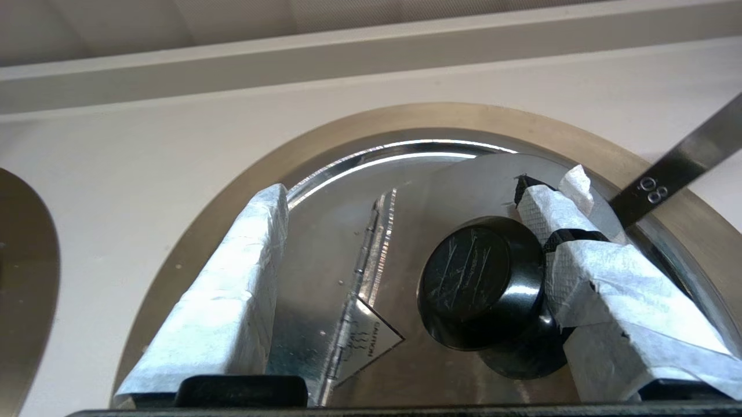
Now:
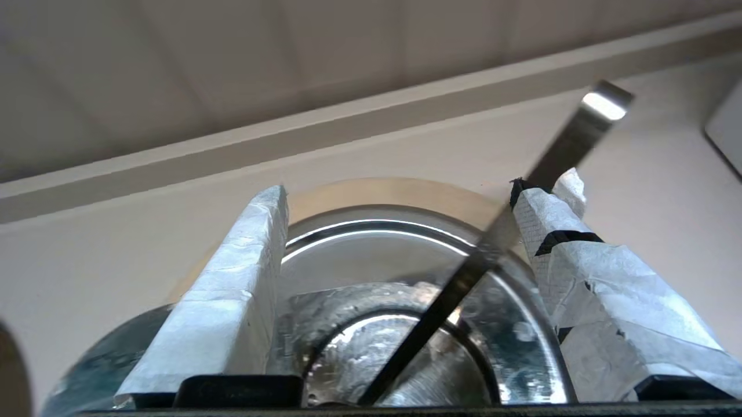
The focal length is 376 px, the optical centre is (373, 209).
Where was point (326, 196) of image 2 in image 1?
[424, 114]
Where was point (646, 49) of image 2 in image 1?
out of view
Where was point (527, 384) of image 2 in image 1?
hidden
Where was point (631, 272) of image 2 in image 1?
on the gripper
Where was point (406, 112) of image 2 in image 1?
[521, 43]
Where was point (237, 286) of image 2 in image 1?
on the gripper
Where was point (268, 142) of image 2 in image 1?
[364, 53]
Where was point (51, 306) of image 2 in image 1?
[107, 185]
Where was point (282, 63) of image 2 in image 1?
out of view
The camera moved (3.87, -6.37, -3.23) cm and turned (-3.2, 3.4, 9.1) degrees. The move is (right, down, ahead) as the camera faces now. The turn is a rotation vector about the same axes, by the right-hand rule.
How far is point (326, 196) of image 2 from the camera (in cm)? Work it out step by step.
In image 1: (424, 114)
Lens distortion: small
With the camera's turn undone = (424, 114) rotated by (3.2, -3.4, -9.1) degrees = (385, 87)
Parallax in y = 87 - 196 = -109 px
Pixels from centre = 87 - 209 = -122 px
Depth = (focal length * move down - pixels from centre * move ahead) / parallax = (376 * (-6.37) - (-122) * (-3.23)) / (-109) = (-2395.12 - 394.06) / (-109) = -2789.18 / (-109) = 25.6 cm
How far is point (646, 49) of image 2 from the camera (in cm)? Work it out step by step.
In image 1: out of view, so can't triangulate
Depth by eye ~ 26.9 cm
